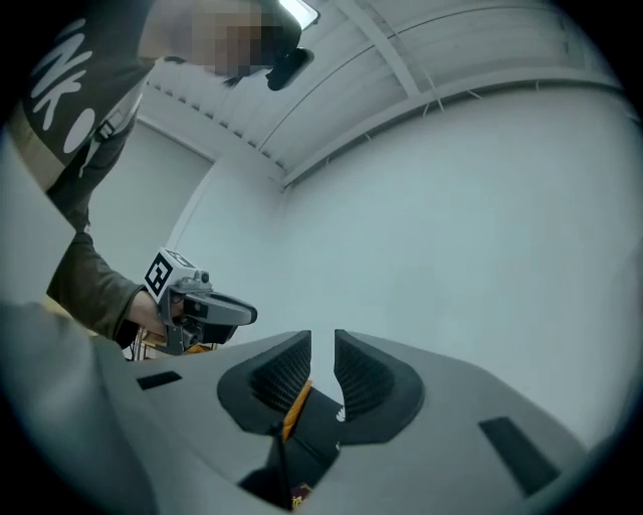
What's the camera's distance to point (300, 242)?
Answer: Approximately 136.5 cm
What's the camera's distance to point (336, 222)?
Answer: Approximately 114.5 cm
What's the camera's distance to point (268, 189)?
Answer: Approximately 183.1 cm
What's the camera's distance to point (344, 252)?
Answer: Approximately 98.9 cm
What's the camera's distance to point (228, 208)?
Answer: Approximately 146.9 cm
